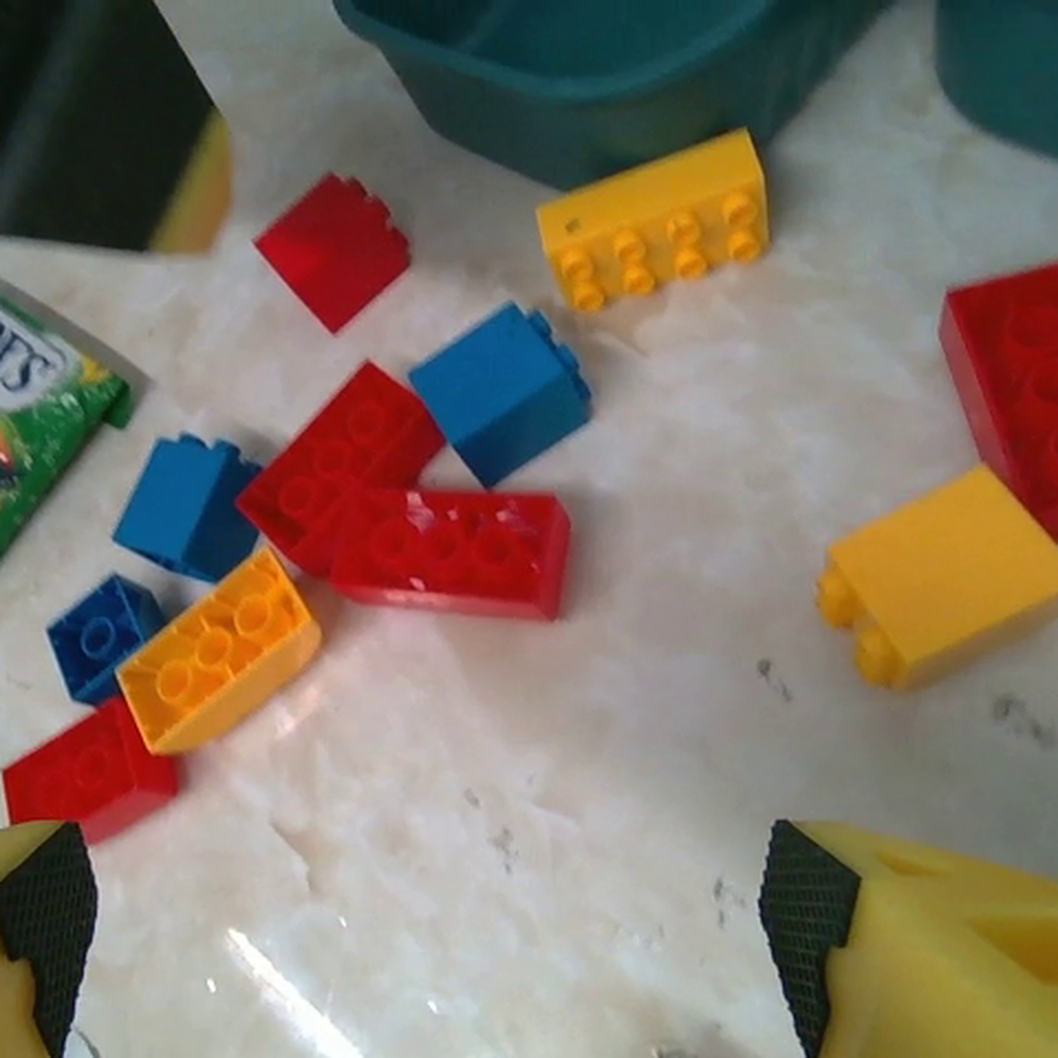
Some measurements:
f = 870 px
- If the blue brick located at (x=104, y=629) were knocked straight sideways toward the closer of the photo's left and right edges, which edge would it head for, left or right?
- left
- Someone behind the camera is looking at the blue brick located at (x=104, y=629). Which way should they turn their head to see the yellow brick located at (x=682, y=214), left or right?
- right
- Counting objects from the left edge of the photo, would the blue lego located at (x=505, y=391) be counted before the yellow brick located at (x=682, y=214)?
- yes
